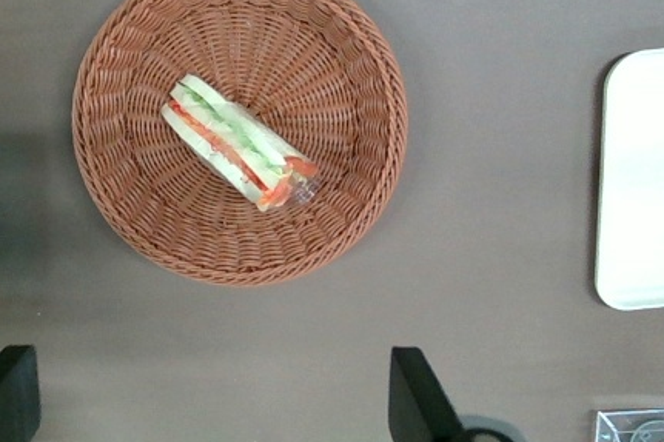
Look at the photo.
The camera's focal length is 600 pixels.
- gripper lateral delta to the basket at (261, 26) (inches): 0.5 to the right
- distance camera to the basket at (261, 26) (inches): 21.2
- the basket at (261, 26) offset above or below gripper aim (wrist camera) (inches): 4.4 up
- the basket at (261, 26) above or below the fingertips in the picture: above
